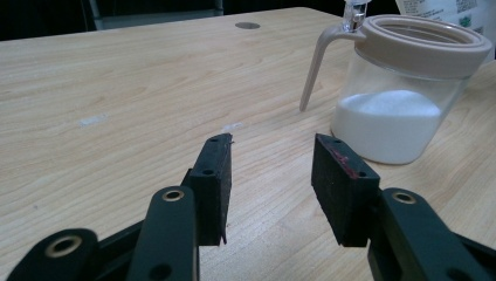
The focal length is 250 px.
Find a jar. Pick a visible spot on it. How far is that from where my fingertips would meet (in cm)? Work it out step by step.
Where the fingertips would meet: pixel (269, 157), depth ≈ 11.4 cm
Jar: pixel (404, 88), depth ≈ 16.5 cm
Ahead = object depth - fingertip depth = 16.5 - 11.4 = 5.1 cm
Right of the fingertips ≈ 9.2 cm
Down from the fingertips ≈ -4.2 cm
Distance = √(ahead² + right² + down²) = √(5.1² + 9.2² + (-4.2)²) = 11.3 cm
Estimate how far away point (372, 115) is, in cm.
18.5
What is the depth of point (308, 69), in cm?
34.3
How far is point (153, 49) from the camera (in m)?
0.368
